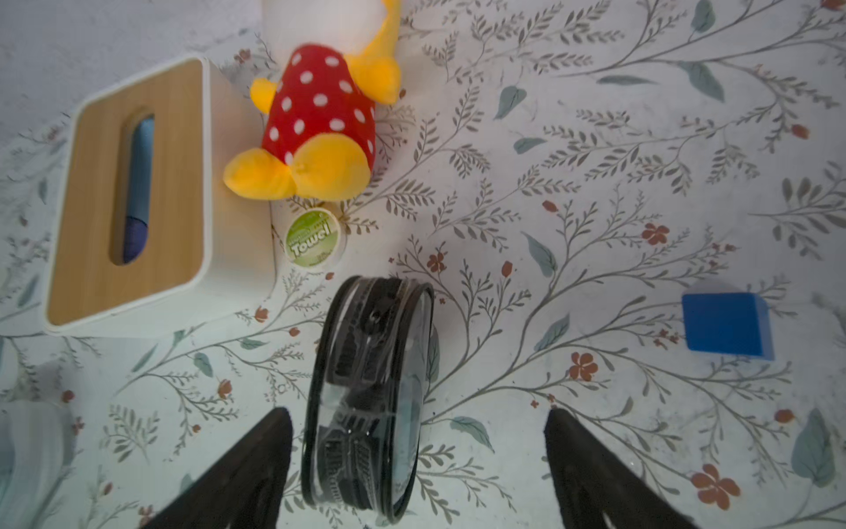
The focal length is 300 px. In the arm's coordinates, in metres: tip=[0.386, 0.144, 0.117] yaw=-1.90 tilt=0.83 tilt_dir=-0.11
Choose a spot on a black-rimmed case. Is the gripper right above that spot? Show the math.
Black-rimmed case: at (371, 394)
Spot straight below the gripper: (457, 402)
Gap right in the picture ~ -0.023 m
Gap up in the picture ~ 0.009 m
Picture right, in the arm's axes = (cos(yaw), sin(yaw)) = (cos(-1.90), sin(-1.90)) = (-0.323, -0.946)
Picture up, in the arm's axes = (-sin(yaw), cos(yaw)) = (0.946, -0.323)
Move = gap right * picture right + gap up * picture up = -0.023 * (-0.323, -0.946) + 0.009 * (0.946, -0.323) = (0.016, 0.019) m
Goal = tip + move = (0.386, 0.144) + (0.016, 0.019) = (0.402, 0.163) m
Length of the move = sqrt(0.016**2 + 0.019**2) = 0.025 m
Lined up (within 0.02 m)? 0.025 >= 0.02, so no
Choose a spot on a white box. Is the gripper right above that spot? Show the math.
White box: at (128, 196)
Spot straight below the gripper: (457, 402)
Gap right in the picture ~ -0.219 m
Gap up in the picture ~ 0.124 m
Picture right, in the arm's axes = (cos(yaw), sin(yaw)) = (cos(-1.90), sin(-1.90)) = (-0.323, -0.946)
Picture up, in the arm's axes = (-sin(yaw), cos(yaw)) = (0.946, -0.323)
Move = gap right * picture right + gap up * picture up = -0.219 * (-0.323, -0.946) + 0.124 * (0.946, -0.323) = (0.188, 0.167) m
Goal = tip + move = (0.386, 0.144) + (0.188, 0.167) = (0.574, 0.311) m
Length of the move = sqrt(0.188**2 + 0.167**2) = 0.251 m
Lined up (within 0.02 m)? 0.251 >= 0.02, so no
